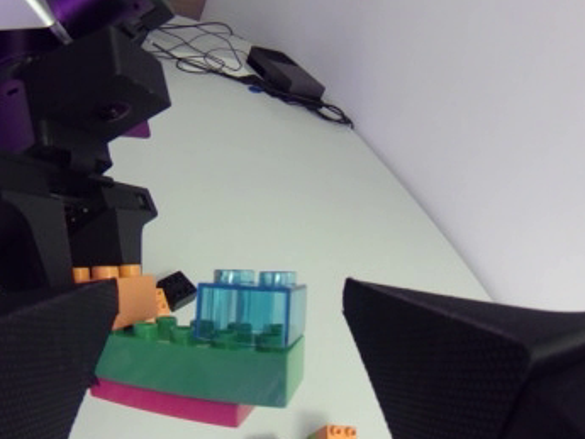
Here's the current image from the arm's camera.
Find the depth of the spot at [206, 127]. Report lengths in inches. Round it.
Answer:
Looking through the camera, the spot at [206, 127] is about 27 in away.
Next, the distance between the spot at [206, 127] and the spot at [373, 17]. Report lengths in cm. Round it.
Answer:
The Euclidean distance from the spot at [206, 127] to the spot at [373, 17] measures 56 cm.
